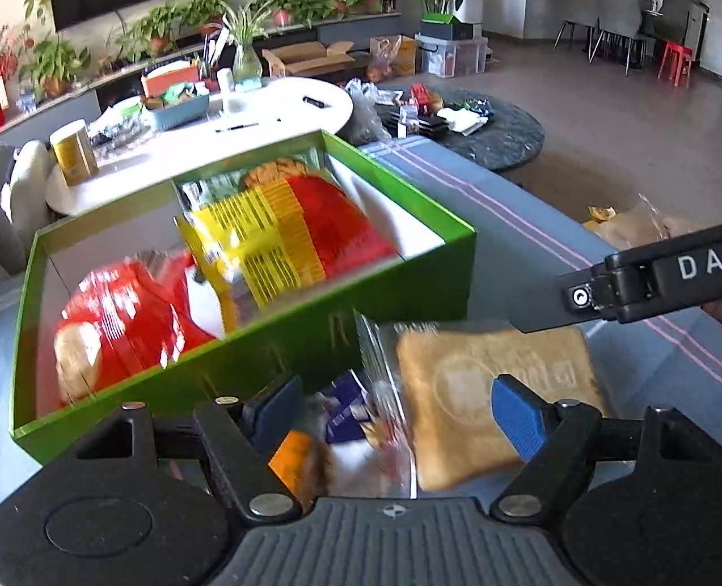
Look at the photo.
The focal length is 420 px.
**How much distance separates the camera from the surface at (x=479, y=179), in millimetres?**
398 millimetres.

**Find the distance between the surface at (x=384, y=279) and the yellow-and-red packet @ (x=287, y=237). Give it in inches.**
Roughly 3.6 inches in a straight line.

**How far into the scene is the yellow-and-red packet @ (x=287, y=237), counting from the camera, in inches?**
The depth is 10.7 inches.

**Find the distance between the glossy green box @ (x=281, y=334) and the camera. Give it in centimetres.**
19.3 centimetres, roughly.

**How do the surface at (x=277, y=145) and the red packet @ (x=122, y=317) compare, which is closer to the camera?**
Should be the red packet @ (x=122, y=317).

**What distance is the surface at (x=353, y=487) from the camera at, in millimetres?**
Approximately 179 millimetres.

